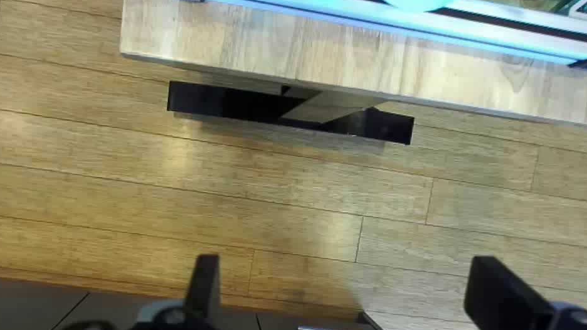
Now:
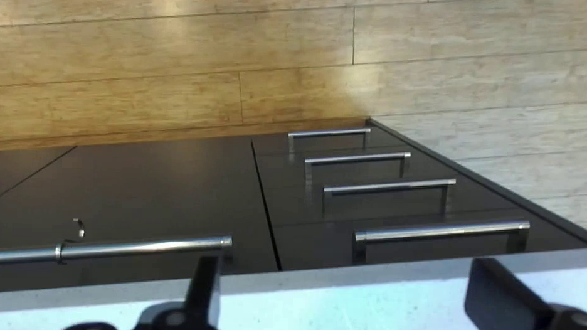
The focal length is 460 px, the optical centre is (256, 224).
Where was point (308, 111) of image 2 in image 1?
[309, 295]
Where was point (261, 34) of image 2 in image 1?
[280, 223]
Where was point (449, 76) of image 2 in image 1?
[437, 288]
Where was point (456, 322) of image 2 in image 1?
out of view
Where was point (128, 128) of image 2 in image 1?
[139, 280]
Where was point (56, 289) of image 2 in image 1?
out of view
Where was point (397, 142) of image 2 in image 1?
out of view
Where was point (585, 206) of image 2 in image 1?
out of view
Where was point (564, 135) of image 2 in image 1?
out of view
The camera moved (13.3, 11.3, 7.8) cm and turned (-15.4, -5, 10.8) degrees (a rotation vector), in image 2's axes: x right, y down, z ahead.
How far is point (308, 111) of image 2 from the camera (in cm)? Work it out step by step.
Match in image 1: (309, 295)
Lens distortion: small
Without the rotation = (309, 295) rotated by (15.4, 5, -10.8) degrees = (351, 156)
Shift in y = 156 - 111 = 45 px
Pixels from centre = 156 - 224 = -68 px
Depth = (focal length * move down - pixels from centre * move ahead) / shift = (460 * 11.3 - (-68) * 7.8) / 45 = (5198 - (-530.4)) / 45 = 5728.4 / 45 = 127.3 cm
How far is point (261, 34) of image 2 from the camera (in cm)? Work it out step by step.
Match in image 1: (280, 223)
Lens distortion: small
Without the rotation = (280, 223) rotated by (15.4, 5, -10.8) degrees = (310, 88)
Shift in y = 88 - 34 = 54 px
Pixels from centre = 88 - 224 = -136 px
Depth = (focal length * move down - pixels from centre * move ahead) / shift = (460 * 11.3 - (-136) * 7.8) / 54 = (5198 - (-1060.8)) / 54 = 6258.8 / 54 = 115.9 cm
